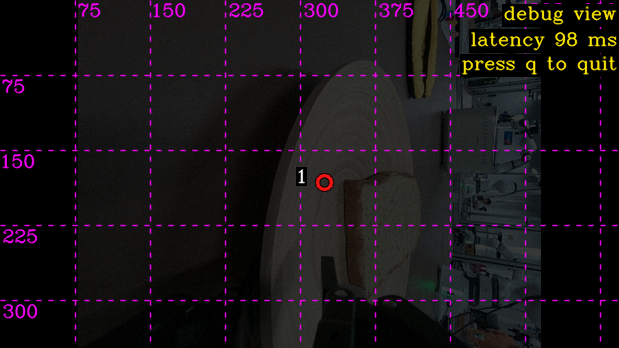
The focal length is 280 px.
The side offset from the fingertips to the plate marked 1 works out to 2 cm to the right.
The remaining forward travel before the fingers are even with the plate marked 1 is 7 cm.
